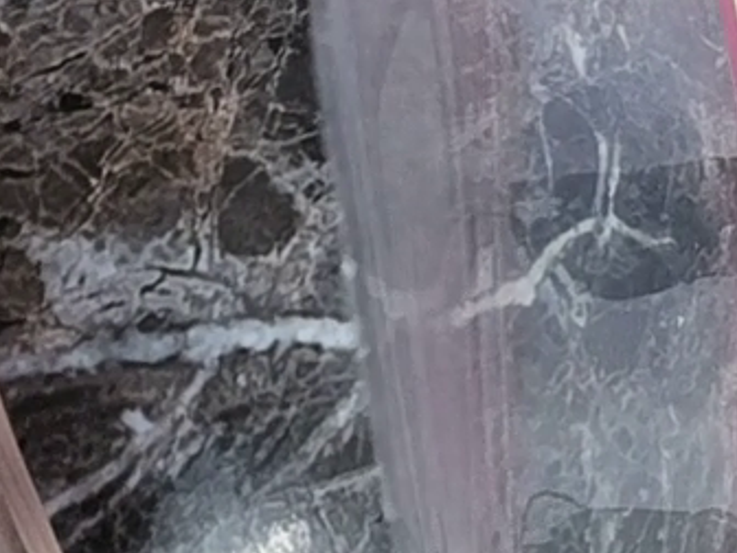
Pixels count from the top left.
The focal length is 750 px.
<question>Is the distance from the camera to the spot at (292, 391) smaller than the distance from the camera to the spot at (483, 369)? Answer yes or no.</question>
<answer>Yes.</answer>
<question>depth of the spot at (172, 380)</question>
<answer>Approximately 112 mm.</answer>
<question>The spot at (235, 446) — depth?</question>
<answer>Approximately 120 mm.</answer>
<question>Given the spot at (257, 260) and the spot at (593, 310), return the one farther from the camera.</question>
<answer>The spot at (593, 310).</answer>
<question>Report the depth value at the spot at (367, 213).</question>
<answer>Approximately 140 mm.</answer>
<question>how far the spot at (257, 260) from the spot at (483, 369)</question>
<answer>Approximately 62 mm.</answer>
